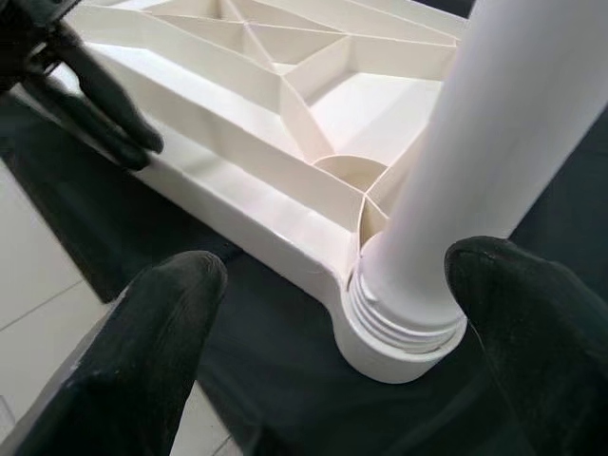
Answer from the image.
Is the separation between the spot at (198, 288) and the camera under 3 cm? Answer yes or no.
no
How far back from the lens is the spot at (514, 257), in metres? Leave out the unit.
0.080
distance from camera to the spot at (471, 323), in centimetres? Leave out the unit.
9.3
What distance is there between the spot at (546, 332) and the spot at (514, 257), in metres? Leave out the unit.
0.019
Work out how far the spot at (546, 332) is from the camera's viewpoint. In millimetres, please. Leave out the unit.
65
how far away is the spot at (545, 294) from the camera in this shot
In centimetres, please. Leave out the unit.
6.8
